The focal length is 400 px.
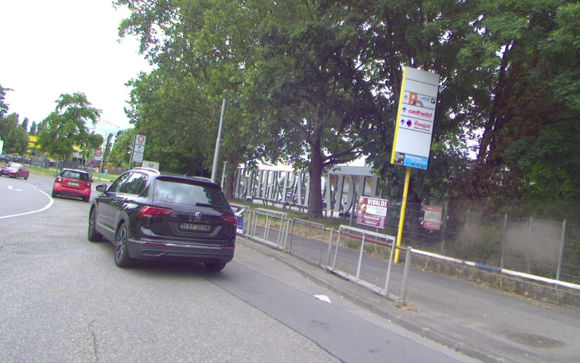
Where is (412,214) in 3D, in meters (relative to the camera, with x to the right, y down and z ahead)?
(4.15, 1.09, 13.44)

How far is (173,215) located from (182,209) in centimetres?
16

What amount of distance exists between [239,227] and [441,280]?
5.08 m

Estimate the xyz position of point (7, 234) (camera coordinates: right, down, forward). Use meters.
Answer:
(-5.50, 0.99, 8.09)

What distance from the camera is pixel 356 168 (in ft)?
240

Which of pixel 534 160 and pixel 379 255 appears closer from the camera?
pixel 534 160

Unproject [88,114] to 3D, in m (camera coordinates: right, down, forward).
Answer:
(-31.79, -10.12, 65.50)

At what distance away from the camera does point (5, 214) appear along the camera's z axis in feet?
36.3

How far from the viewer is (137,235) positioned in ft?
19.7

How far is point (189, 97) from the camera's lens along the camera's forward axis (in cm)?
2772

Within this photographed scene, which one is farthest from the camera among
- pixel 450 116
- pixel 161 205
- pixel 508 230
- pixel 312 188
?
pixel 312 188

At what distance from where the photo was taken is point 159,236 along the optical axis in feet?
19.7

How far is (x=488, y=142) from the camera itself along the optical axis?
12.1 meters

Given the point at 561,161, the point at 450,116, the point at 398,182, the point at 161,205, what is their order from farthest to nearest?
the point at 450,116 → the point at 398,182 → the point at 561,161 → the point at 161,205

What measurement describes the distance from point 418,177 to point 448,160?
48.2 inches

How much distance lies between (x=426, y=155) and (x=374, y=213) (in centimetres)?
252

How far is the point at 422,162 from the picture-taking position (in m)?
10.7

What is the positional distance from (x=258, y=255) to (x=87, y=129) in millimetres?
63745

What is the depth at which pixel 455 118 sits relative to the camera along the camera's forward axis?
14.2 metres

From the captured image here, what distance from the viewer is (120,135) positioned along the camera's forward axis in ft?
132

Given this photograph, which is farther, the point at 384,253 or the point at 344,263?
the point at 384,253

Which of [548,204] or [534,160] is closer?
[534,160]

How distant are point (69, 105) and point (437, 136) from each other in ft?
217
